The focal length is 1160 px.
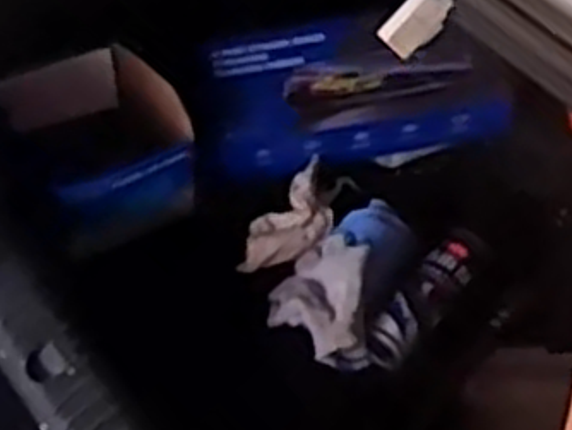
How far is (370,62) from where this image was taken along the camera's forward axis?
125.2 centimetres

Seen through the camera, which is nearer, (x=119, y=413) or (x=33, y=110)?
(x=119, y=413)

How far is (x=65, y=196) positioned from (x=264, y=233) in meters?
0.21

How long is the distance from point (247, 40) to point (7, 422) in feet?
1.64

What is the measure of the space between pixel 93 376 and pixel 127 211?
22.2 cm

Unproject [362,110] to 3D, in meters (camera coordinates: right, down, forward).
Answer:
(0.081, -0.111, 1.233)

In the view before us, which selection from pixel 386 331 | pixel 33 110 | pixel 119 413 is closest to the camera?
pixel 119 413

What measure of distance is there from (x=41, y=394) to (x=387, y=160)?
1.598 feet

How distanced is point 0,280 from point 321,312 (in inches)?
11.71

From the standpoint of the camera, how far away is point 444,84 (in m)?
1.25

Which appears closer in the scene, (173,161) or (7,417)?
(7,417)

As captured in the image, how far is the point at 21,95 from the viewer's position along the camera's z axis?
47.37 inches

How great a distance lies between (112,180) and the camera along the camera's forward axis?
113.5cm

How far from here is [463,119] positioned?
1.24 meters

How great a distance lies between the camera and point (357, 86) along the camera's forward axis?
1.24 metres

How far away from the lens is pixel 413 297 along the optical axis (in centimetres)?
115.1

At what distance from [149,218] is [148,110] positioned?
0.353 feet

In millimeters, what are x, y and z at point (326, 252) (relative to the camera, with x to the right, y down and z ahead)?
(41, 38, 1176)

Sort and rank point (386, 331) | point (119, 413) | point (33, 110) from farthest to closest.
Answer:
point (33, 110) → point (386, 331) → point (119, 413)

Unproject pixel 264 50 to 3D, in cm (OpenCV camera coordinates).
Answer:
(-2.3, -17.8, 126.4)

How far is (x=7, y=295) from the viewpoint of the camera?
1.05 metres

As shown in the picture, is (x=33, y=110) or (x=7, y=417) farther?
(x=33, y=110)

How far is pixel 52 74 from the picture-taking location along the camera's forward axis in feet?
3.98
